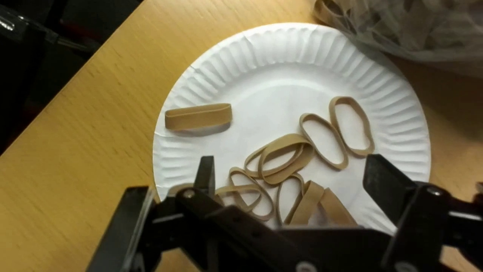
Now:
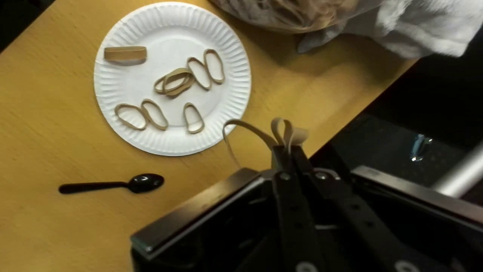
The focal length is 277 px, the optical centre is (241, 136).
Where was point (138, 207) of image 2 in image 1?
out of view
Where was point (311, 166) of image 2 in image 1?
on the gripper
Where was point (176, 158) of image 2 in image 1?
out of view
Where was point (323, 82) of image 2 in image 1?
out of view
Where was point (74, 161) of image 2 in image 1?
out of view
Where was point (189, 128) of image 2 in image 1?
hidden
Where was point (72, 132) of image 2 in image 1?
hidden
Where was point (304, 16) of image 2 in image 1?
out of view
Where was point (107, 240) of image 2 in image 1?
out of view
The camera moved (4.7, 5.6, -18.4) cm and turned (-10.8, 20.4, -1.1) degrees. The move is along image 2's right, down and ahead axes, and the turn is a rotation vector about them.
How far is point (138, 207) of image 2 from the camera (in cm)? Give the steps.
In image 1: out of view, so can't triangulate
Depth by eye ≈ 47.9 cm
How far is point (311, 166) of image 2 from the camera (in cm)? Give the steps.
In image 1: it moves with the camera, so can't triangulate
Depth by eye ≈ 14.2 cm
